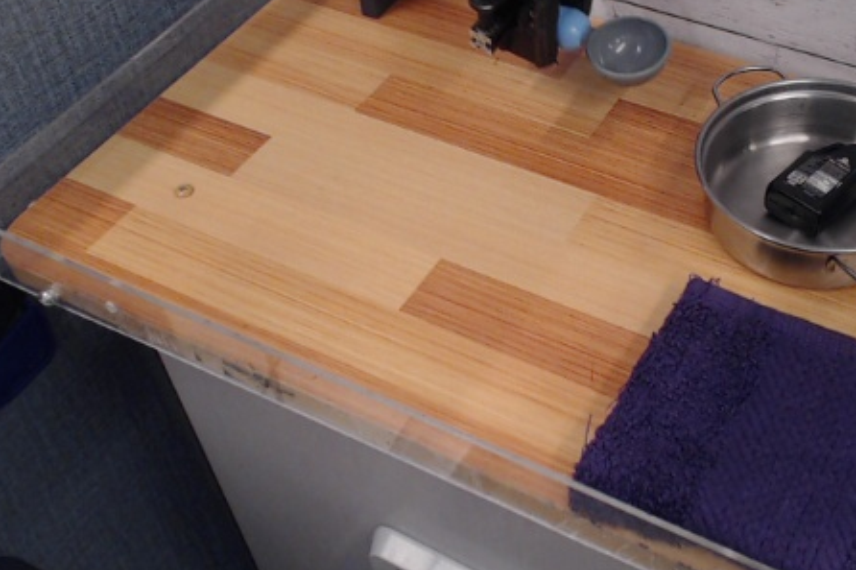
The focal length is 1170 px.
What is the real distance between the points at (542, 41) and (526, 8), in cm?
2.1
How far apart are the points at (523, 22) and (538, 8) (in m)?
0.013
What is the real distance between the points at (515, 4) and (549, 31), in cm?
2.6
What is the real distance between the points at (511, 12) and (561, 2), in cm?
6.4
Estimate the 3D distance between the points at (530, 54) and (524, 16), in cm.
3.6
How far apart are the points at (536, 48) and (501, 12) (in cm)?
3.1
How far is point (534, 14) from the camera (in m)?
0.479
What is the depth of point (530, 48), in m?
0.514
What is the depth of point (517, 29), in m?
0.509
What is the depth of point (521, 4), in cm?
47.9
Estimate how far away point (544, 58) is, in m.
0.509
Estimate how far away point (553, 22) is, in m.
0.496
